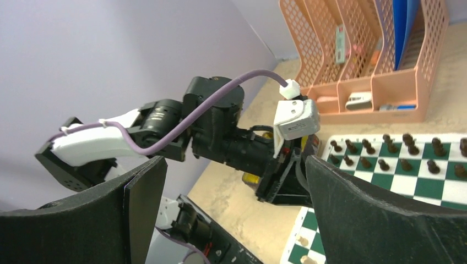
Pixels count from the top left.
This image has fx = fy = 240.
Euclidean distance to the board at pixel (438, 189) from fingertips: 40.9 centimetres
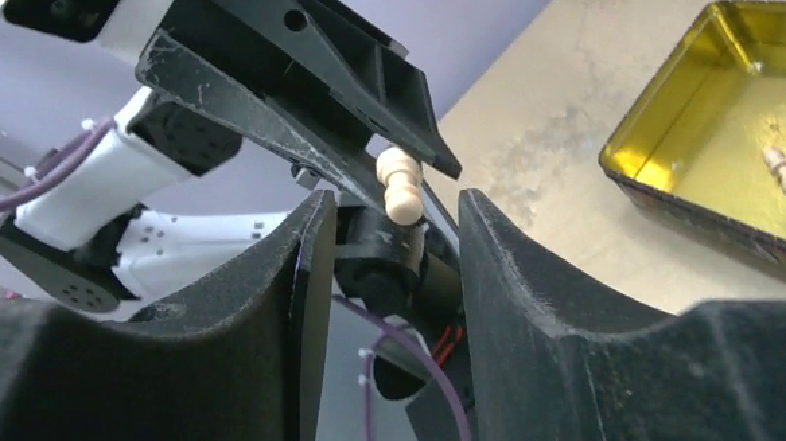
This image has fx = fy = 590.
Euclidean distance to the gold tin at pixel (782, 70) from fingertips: 42.6 centimetres
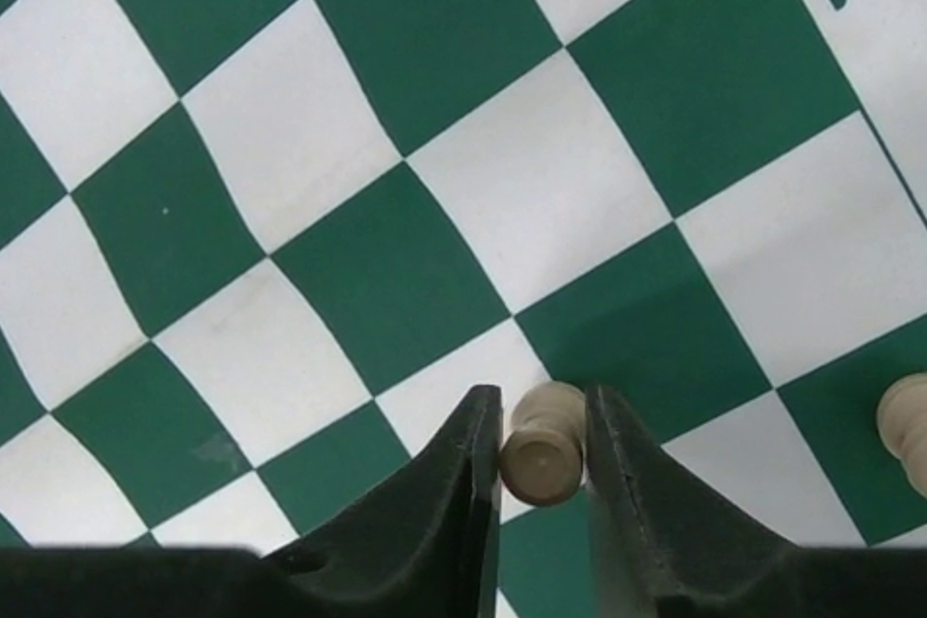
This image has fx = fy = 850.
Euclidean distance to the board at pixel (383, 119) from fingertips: 6.2 centimetres
